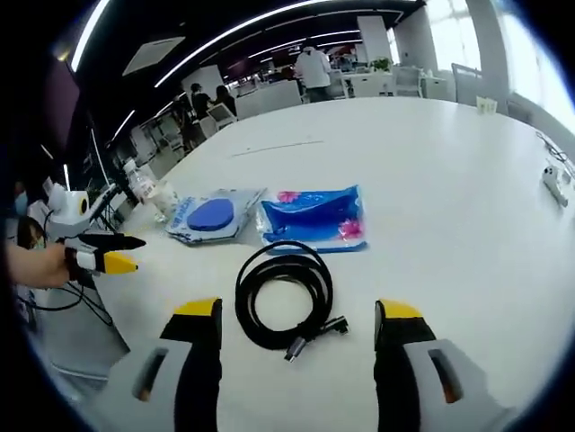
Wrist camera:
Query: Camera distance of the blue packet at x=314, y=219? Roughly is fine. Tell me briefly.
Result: Around 241mm.
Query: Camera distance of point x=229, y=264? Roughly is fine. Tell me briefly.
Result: Around 243mm.
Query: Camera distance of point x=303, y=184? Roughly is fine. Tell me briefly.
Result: Around 332mm.
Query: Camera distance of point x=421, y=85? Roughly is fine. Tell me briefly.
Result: Around 1810mm.
